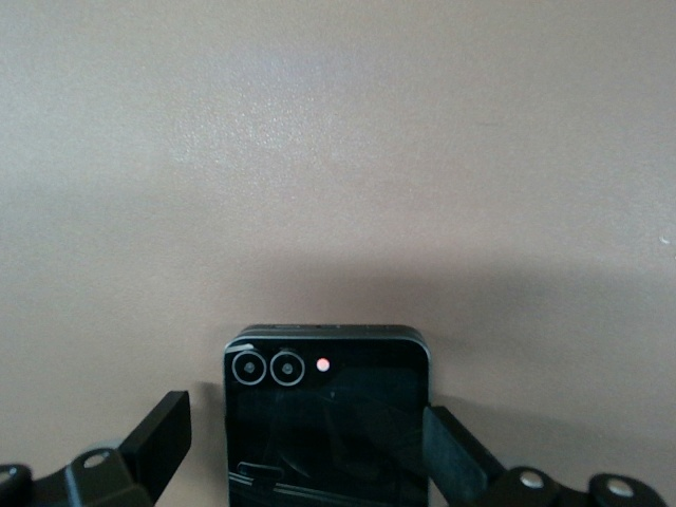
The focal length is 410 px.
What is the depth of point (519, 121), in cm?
14.1
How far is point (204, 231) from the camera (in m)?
0.152
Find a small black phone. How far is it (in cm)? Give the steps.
Pixel: (327, 400)
Opposite edges: (225, 416), (421, 416)
Span in the image = 421 - 225 = 196 px
Actual span ~ 6.7 cm
Distance from the camera = focal length * actual span / span in the image = 410 * 6.7 / 196 = 14.0 cm
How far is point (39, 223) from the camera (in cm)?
15.7
